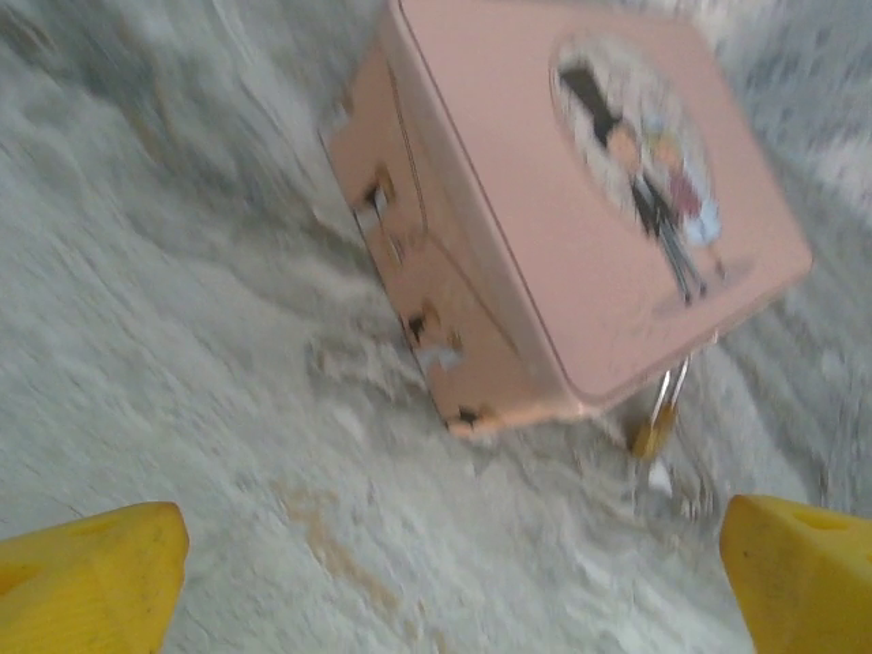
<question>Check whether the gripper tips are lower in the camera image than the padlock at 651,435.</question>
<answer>Yes.</answer>
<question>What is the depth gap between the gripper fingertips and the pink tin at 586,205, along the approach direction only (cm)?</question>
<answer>15.2cm.</answer>
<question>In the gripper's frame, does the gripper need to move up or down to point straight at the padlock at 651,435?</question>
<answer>Down.</answer>
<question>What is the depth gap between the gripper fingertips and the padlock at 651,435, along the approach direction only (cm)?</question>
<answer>17.5cm.</answer>
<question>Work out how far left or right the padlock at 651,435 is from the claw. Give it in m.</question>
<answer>0.114m right.</answer>
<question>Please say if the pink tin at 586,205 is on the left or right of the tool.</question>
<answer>Right.</answer>
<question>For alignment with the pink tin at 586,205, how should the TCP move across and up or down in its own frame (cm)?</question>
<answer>5.6cm right, then 2.3cm up.</answer>
